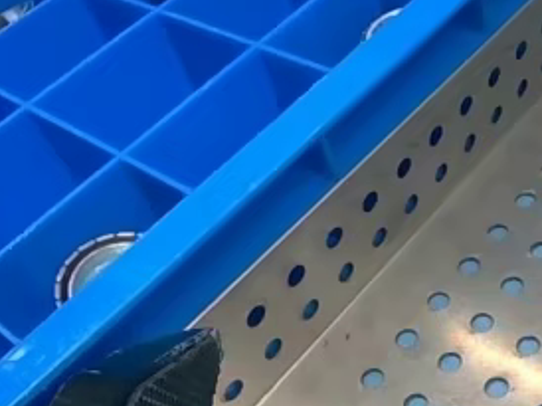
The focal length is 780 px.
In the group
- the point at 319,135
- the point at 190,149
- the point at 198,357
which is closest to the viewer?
the point at 198,357

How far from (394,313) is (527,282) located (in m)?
0.04

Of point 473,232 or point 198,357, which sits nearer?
point 198,357

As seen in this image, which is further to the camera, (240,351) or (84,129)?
(84,129)

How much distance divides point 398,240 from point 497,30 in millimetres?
73

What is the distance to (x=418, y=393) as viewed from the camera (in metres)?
0.21

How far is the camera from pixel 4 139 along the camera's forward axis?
0.899 feet

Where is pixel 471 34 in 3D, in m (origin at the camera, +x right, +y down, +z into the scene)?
(0.062, -0.052, 0.240)

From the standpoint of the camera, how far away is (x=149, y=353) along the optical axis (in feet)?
0.29

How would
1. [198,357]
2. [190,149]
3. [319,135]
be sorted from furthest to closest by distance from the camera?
[190,149], [319,135], [198,357]

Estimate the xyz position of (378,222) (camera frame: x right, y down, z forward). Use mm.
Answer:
(32, 6, 233)

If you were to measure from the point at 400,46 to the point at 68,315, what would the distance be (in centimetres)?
11.3

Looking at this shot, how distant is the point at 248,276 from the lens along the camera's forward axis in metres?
0.20

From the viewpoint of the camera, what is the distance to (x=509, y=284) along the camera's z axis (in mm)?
229

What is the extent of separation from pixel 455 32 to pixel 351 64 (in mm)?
39

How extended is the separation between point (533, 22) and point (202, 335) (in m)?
0.20

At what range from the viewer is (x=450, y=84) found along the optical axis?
0.23 meters

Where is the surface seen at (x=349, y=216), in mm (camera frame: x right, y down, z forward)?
(22, 4, 222)

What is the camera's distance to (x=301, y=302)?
0.719 ft

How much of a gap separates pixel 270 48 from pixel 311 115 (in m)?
0.07

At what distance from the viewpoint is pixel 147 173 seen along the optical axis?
9.42 inches

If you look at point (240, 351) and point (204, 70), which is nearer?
point (240, 351)

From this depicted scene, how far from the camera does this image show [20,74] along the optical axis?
32.8 centimetres
